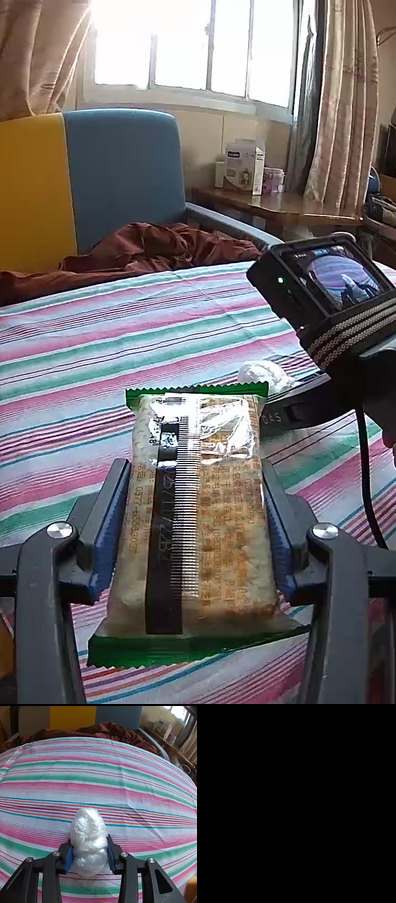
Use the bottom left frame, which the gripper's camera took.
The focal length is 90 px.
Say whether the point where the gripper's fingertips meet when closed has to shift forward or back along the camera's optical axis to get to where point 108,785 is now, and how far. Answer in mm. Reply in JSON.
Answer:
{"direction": "forward", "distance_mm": 47}

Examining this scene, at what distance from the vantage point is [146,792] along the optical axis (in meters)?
0.182

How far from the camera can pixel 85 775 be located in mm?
176

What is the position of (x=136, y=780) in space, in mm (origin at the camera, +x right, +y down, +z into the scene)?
(85, -53, 193)

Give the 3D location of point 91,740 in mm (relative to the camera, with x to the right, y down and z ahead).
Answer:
(-17, -210, 256)

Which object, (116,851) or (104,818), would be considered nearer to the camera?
(116,851)

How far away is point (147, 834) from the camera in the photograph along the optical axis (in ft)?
0.457

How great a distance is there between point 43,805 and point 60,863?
0.104m

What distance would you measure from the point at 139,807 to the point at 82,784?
0.111 meters

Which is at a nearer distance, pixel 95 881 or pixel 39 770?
pixel 95 881

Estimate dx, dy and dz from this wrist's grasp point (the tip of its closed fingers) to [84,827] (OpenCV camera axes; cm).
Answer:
(-0.3, -2.2, -3.0)

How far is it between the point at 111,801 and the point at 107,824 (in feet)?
0.134

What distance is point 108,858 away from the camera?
8.8 cm

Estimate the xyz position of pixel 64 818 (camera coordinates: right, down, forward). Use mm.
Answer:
(-51, 20, 132)

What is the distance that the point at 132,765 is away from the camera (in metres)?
0.218

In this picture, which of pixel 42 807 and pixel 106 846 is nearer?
pixel 106 846

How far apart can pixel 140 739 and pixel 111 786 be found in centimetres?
49.7

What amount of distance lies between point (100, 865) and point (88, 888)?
0.054 metres

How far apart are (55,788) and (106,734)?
403mm

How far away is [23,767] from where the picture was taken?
0.171 metres

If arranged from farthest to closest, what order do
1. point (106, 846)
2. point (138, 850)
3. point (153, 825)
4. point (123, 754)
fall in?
1. point (123, 754)
2. point (153, 825)
3. point (138, 850)
4. point (106, 846)

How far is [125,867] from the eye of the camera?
0.060 meters

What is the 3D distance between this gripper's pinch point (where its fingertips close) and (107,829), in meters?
0.027

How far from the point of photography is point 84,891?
3.37 inches

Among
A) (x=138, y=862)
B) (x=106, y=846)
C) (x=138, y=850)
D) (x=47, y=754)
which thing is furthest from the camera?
(x=47, y=754)

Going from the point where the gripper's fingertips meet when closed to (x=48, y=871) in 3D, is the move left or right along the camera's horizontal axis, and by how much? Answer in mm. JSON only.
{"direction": "left", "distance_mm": 23}

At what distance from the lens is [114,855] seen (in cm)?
7.6
